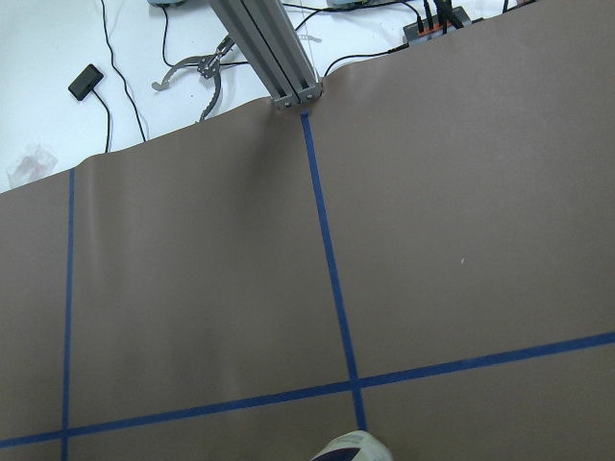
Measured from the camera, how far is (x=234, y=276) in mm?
576

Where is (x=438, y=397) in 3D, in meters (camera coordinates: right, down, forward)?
(0.137, 0.177, 0.465)

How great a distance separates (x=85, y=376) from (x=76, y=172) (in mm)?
318

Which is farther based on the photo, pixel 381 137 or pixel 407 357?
pixel 381 137

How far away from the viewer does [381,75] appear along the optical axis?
59.2 centimetres

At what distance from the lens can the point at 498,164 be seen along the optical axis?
513mm

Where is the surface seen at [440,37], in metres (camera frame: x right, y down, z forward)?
(0.174, -0.251, 0.581)

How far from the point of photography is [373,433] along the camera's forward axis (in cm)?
47.5

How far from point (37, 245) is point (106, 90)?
0.356 m

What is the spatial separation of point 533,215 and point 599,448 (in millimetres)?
234

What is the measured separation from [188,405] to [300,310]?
0.183 meters

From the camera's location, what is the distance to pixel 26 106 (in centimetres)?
94.5

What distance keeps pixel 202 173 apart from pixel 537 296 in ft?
1.490

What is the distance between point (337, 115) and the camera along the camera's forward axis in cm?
59.5

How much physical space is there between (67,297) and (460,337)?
544 mm

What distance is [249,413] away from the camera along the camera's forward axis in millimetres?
522

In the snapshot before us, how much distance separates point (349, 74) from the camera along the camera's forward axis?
60.7cm

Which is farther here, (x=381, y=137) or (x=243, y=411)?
(x=381, y=137)

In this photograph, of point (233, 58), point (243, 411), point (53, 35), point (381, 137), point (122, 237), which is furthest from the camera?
point (53, 35)

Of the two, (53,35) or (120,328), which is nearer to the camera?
(120,328)

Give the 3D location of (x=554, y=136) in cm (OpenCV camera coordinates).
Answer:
(28.1, -10.5, 50.3)

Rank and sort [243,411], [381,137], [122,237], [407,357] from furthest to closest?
[122,237], [381,137], [243,411], [407,357]

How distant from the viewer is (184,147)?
0.660 metres
